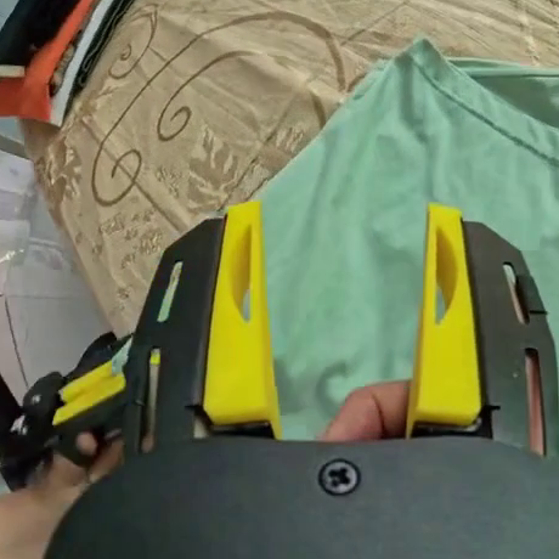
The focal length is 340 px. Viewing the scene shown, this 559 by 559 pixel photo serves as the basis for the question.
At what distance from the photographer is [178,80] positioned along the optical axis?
38.5 cm

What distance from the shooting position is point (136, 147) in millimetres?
403

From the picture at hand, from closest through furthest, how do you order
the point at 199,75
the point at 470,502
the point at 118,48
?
the point at 470,502
the point at 199,75
the point at 118,48

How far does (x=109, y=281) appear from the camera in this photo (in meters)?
0.400

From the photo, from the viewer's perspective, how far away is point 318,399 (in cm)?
27.2

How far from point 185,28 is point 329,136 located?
1.047ft

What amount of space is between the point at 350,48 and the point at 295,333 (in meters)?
0.282

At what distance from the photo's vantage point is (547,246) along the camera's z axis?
8.00 inches

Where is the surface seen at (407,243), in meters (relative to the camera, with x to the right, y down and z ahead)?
(0.097, -0.026, 0.245)

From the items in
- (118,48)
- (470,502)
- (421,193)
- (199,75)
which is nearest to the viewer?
(470,502)

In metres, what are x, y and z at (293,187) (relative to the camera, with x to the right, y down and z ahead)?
(0.011, -0.078, 0.282)

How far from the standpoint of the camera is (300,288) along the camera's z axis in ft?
0.914

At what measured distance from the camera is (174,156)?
0.372 m

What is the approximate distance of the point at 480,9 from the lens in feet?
0.731

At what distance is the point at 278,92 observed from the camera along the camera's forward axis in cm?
31.7

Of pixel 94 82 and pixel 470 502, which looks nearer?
pixel 470 502

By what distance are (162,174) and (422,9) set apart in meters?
0.342

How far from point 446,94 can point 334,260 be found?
17.3cm

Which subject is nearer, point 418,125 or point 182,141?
point 418,125

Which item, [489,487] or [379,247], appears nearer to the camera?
[489,487]

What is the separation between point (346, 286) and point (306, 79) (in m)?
0.213

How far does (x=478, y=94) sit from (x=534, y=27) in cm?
11.3

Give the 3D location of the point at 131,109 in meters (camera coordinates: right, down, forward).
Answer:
(-0.216, -0.223, 0.418)
